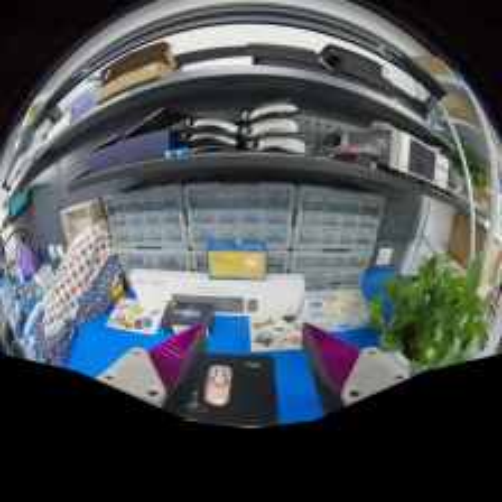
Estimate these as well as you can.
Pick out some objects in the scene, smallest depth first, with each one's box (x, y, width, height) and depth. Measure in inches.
1. black mouse pad: [166, 354, 112, 72], 13.6 in
2. dark blue box: [119, 130, 58, 34], 13.6 in
3. pink computer mouse: [204, 365, 29, 41], 15.1 in
4. yellow and blue box: [206, 240, 63, 40], 19.7 in
5. clear plastic drawer cabinet: [184, 182, 112, 67], 19.9 in
6. black small box: [161, 300, 52, 38], 20.3 in
7. sticker sheet: [249, 316, 54, 36], 21.2 in
8. sticker sheet: [108, 298, 56, 36], 21.9 in

